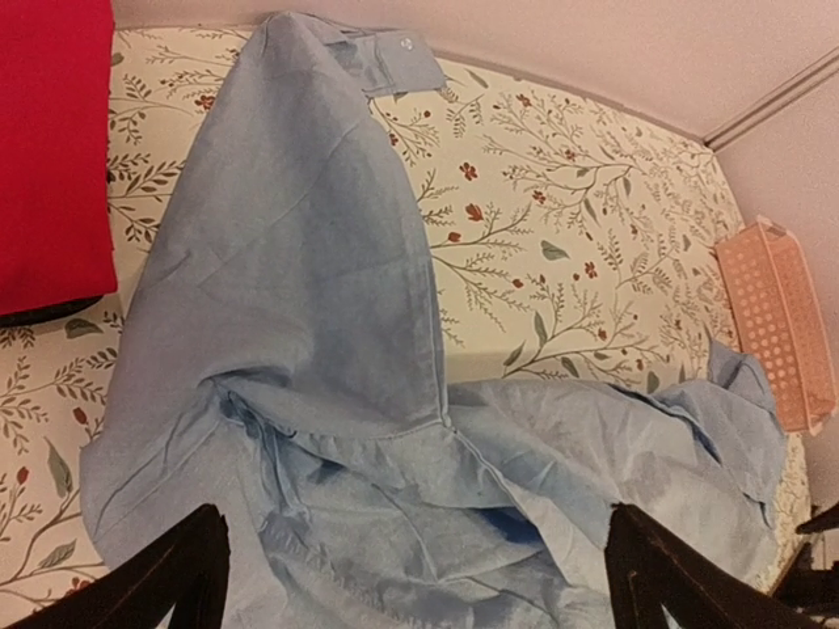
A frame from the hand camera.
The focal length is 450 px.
Prompt: Moving the red garment seen at (57, 256) away from the photo's centre by pushing: which side is the pusher on, right or left?
Response: right

Prompt: Sorting detections by x ascending, would the red garment seen at (57, 256) come after or before an object sitting exactly at the image centre?
Response: before

